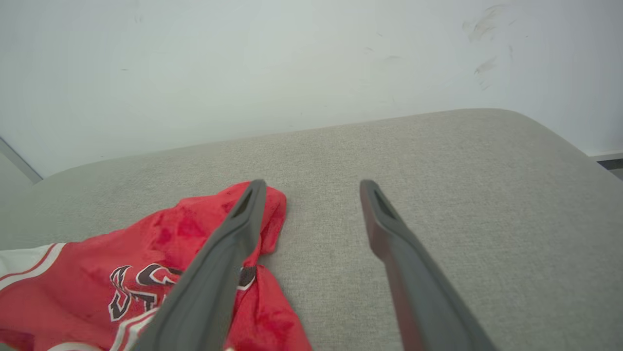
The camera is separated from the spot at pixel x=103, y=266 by 9.4 in.
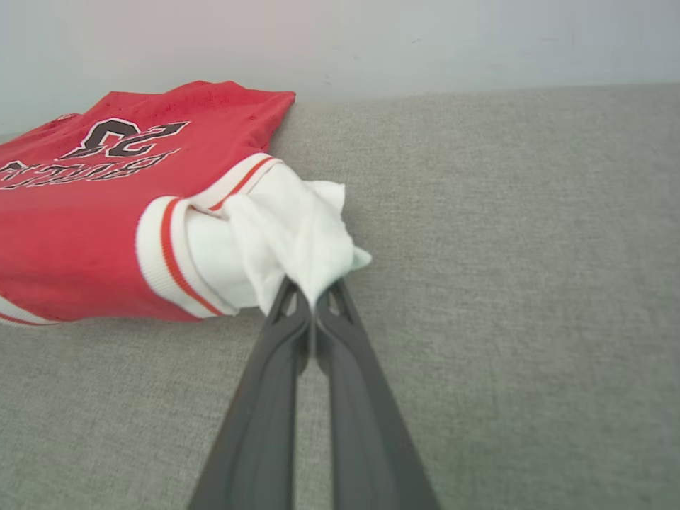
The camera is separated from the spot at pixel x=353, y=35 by 15.8 in.
